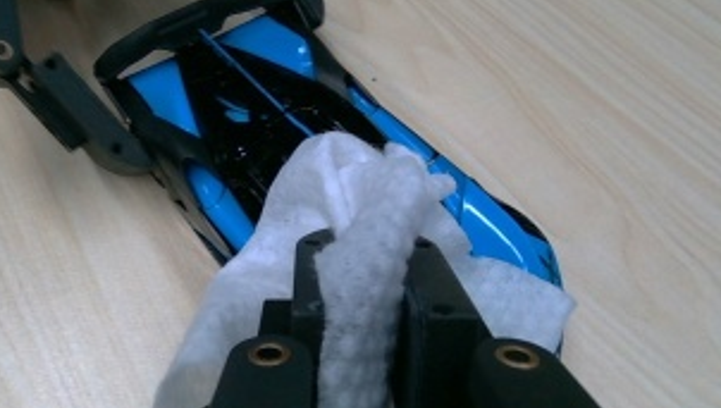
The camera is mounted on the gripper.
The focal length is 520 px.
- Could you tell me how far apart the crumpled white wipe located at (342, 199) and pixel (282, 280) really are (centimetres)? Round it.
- Close to 2 centimetres.
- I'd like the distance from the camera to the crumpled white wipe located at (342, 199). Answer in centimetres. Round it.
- About 10 centimetres from the camera.
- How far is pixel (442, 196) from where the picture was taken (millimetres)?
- 116 millimetres.
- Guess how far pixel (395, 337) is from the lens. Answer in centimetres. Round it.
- 8 centimetres from the camera.
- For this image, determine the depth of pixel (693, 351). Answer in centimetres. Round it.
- About 14 centimetres from the camera.
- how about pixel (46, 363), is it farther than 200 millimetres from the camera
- no
